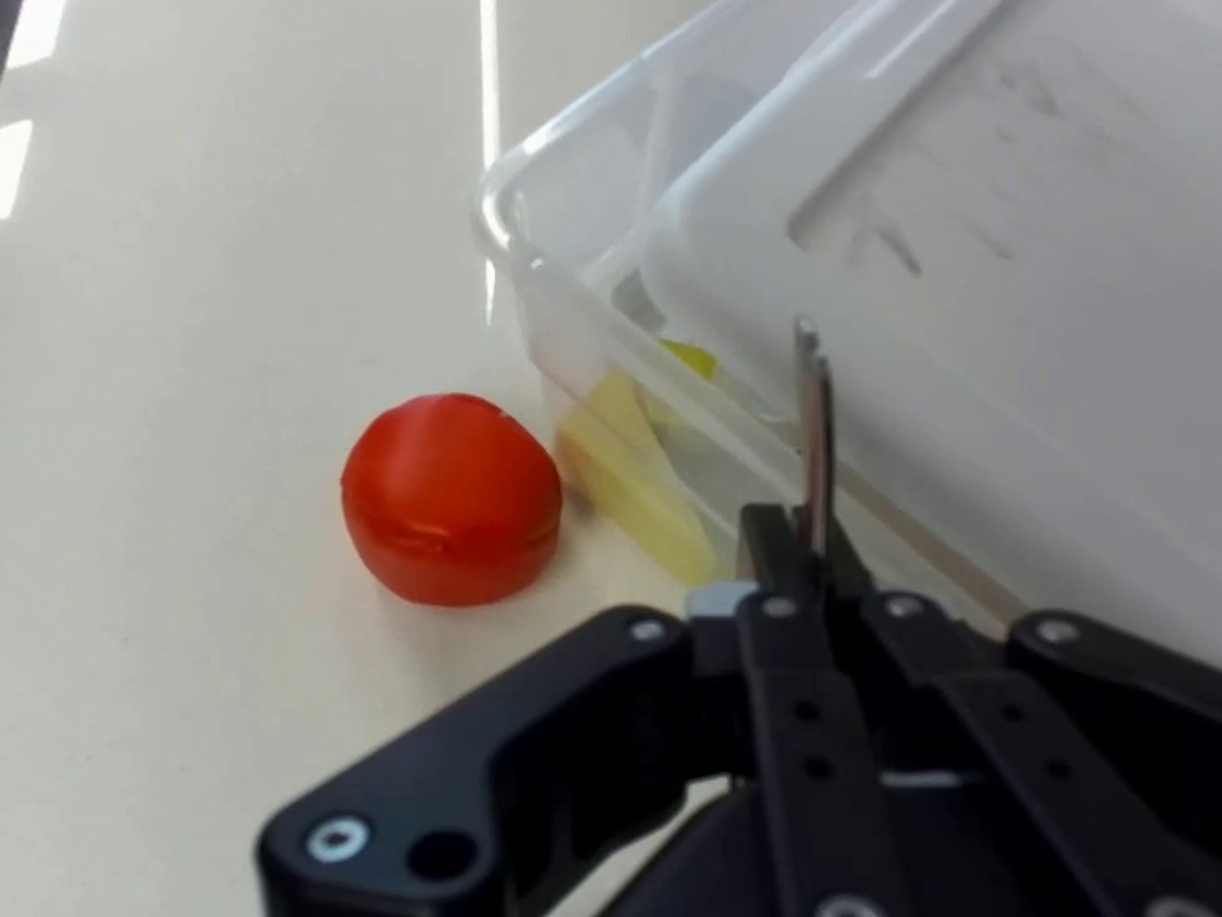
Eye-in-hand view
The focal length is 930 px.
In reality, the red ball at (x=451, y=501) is 5.7 centimetres wide.
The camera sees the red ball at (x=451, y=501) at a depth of 23.3 centimetres.
